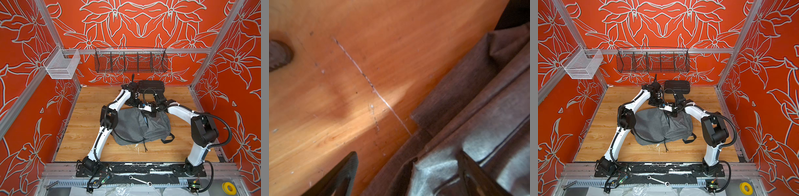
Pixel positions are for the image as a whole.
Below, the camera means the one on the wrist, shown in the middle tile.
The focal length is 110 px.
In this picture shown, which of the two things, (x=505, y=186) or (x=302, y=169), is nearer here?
(x=505, y=186)

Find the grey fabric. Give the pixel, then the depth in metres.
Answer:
(433, 169), 0.105 metres

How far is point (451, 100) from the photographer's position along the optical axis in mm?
119

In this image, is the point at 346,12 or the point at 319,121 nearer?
the point at 346,12

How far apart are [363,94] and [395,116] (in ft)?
0.134

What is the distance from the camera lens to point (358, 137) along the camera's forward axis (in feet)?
0.421

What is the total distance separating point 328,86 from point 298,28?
1.88 inches

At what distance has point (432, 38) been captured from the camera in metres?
0.108

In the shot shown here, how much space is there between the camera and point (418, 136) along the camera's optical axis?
0.132 meters

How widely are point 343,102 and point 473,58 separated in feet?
0.464

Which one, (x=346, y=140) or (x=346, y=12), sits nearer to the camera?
(x=346, y=12)

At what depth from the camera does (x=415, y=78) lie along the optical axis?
0.384 ft

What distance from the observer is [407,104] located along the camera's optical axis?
0.407 feet

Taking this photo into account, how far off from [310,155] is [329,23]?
0.416ft

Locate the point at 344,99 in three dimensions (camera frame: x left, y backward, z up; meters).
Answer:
(0.055, -0.114, -0.001)

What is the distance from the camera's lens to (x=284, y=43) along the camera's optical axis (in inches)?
3.74

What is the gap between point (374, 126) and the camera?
0.416 ft

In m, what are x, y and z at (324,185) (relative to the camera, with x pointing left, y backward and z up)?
(0.041, -0.065, -0.045)
